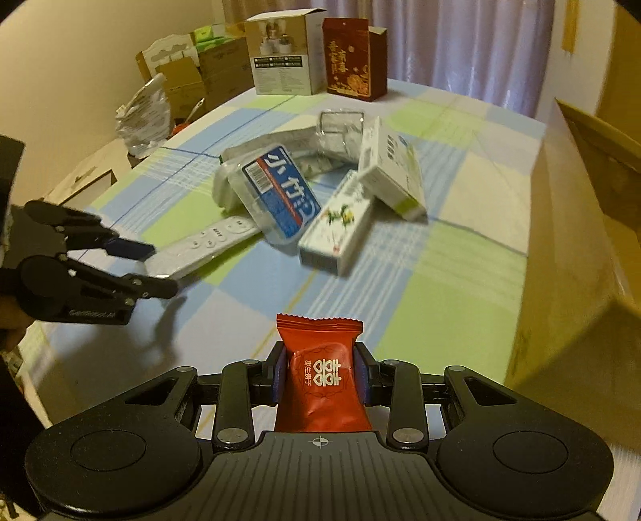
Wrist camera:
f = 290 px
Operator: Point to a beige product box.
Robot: <285, 56>
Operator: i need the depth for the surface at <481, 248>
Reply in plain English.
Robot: Roughly 25.9 cm from the viewpoint.
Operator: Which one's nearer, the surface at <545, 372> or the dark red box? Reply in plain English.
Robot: The surface at <545, 372> is closer.
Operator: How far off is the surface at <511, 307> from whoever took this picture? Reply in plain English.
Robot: Estimated at 21.7 cm.
